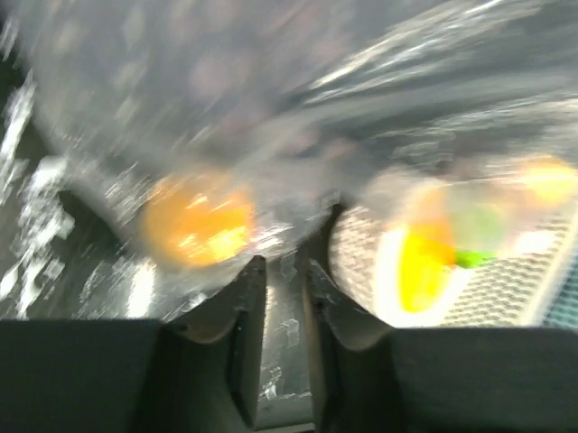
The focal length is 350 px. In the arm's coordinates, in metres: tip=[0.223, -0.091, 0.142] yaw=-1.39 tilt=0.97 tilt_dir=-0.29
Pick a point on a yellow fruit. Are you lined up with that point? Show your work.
Yellow fruit: at (172, 212)
Spot straight below the gripper: (194, 240)
Gap right in the picture ≈ -0.014 m
Gap up in the picture ≈ 0.019 m
Picture right, in the arm's axes = (cos(yaw), sin(yaw)) = (cos(-1.39), sin(-1.39)) = (0.180, -0.984)
Picture up, in the arm's axes = (-sin(yaw), cos(yaw)) = (0.984, 0.180)
Move = gap right × picture right + gap up × picture up = -0.014 × (0.180, -0.984) + 0.019 × (0.984, 0.180) = (0.016, 0.017) m
Target = tip + move = (0.223, -0.091) + (0.016, 0.017) = (0.239, -0.074) m
Distance to move = √(0.016² + 0.017²) = 0.023 m
Lined up (within 0.02 m)? 0.023 ≥ 0.02, so no
